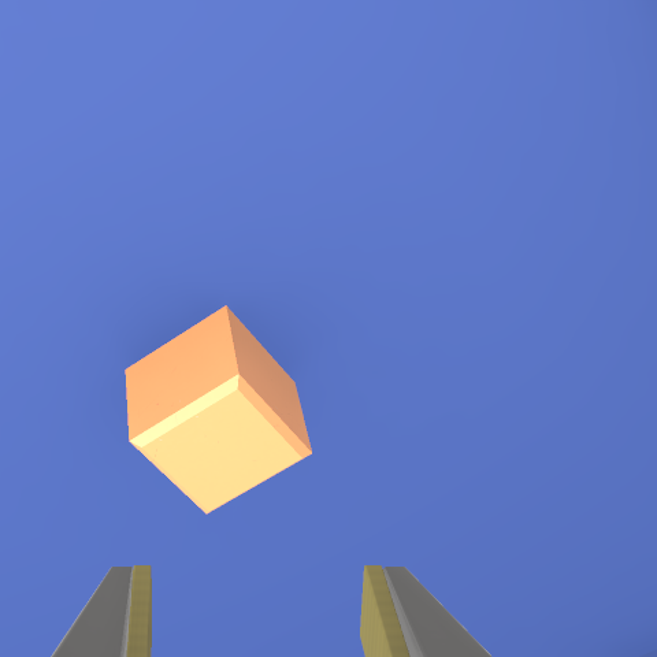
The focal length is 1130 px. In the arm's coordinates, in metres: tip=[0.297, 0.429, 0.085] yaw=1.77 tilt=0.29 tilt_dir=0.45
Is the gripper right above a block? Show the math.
Block: pixel (215, 411)
Going straight down, the gripper lands at: (229, 430)
Offset right in the image ≈ -0.002 m
Offset up in the image ≈ 0.004 m
Image right, in the arm's axes = (cos(yaw), sin(yaw)) = (cos(1.77), sin(1.77)) = (-0.198, 0.980)
Image up, in the arm's axes = (-sin(yaw), cos(yaw)) = (-0.980, -0.198)
Move = offset right · image right + offset up · image up = -0.002 · (-0.198, 0.980) + 0.004 · (-0.980, -0.198) = (-0.004, -0.003) m
New position = tip + move = (0.297, 0.429) + (-0.004, -0.003) = (0.293, 0.426) m
Distance to move = √((-0.004)² + (-0.003)²) = 0.005 m
Lined up (within 0.02 m)? 0.005 < 0.02, so yes
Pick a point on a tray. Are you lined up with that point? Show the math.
Tray: pixel (125, 181)
Going straight down, the gripper lands at: (229, 430)
Offset right in the image ≈ -0.015 m
Offset up in the image ≈ 0.034 m
Image right, in the arm's axes = (cos(yaw), sin(yaw)) = (cos(1.77), sin(1.77)) = (-0.198, 0.980)
Image up, in the arm's axes = (-sin(yaw), cos(yaw)) = (-0.980, -0.198)
Move = offset right · image right + offset up · image up = -0.015 · (-0.198, 0.980) + 0.034 · (-0.980, -0.198) = (-0.030, -0.021) m
New position = tip + move = (0.297, 0.429) + (-0.030, -0.021) = (0.267, 0.408) m
Distance to move = √((-0.030)² + (-0.021)²) = 0.037 m
Lined up (within 0.02 m)? 0.037 ≥ 0.02, so no
